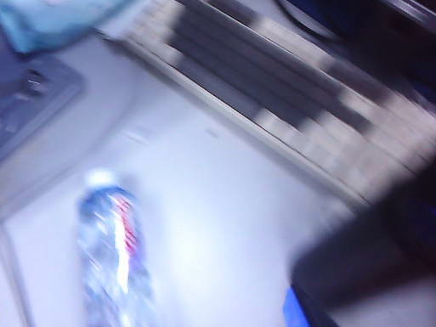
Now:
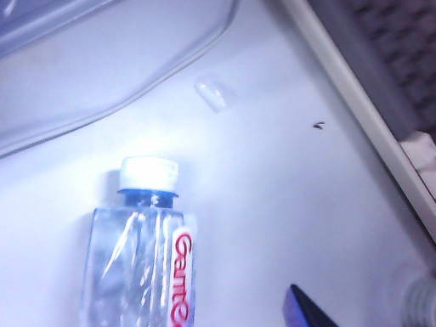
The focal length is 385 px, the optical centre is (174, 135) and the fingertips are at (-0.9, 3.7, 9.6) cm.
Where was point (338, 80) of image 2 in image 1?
[210, 103]
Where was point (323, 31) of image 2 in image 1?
[189, 80]
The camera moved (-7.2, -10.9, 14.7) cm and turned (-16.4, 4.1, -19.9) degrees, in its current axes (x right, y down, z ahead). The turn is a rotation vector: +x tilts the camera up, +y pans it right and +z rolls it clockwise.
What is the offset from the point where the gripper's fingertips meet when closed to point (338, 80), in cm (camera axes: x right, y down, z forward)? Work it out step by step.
Match in image 1: (210, 103)
Lens distortion: small
With the camera's turn undone = (210, 103) rotated by (16.4, -4.1, 19.9) degrees = (213, -1)
Disparity in x = 213 − 338 = -125 px
Pixels from centre = 213 − 174 = 39 px
Depth = (focal length × move right − pixels from centre × move ahead) / disparity = (385 × (-7.2) − 39 × 14.7) / (-125) = (-2772 − 573.3) / (-125) = -3345.3 / (-125) = 26.8 cm
Right of the camera = (x − centre x) × depth / focal length = (338 − 174) × 26.8 / 385 = 11.4 cm
Down from the camera = (y − centre y) × depth / focal length = (80 − 135) × 26.8 / 385 = -3.8 cm
Offset = (right, down, depth) − fingertips = (11.4, -3.8, 26.8) − (-0.9, 3.7, 9.6) = (12.3, -7.5, 17.2) cm
Would closing now pinch that exact spot? no
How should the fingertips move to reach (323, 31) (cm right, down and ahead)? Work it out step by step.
Match in image 1: (189, 80)
Lens distortion: small
With the camera's turn undone = (189, 80) rotated by (16.4, -4.1, 19.9) degrees = (201, -34)
Disparity in x = 201 − 323 = -122 px
Pixels from centre = 201 − 174 = 27 px
Depth = (focal length × move right − pixels from centre × move ahead) / disparity = (385 × (-7.2) − 27 × 14.7) / (-122) = (-2772 − 396.9) / (-122) = -3168.9 / (-122) = 26.0 cm
Right of the camera ≈ 9.9 cm
Down from the camera ≈ -7.0 cm
Offset = (right, down, depth) − fingertips = (9.9, -7.0, 26.0) − (-0.9, 3.7, 9.6) = (10.8, -10.7, 16.4) cm
Would closing now pinch that exact spot? no
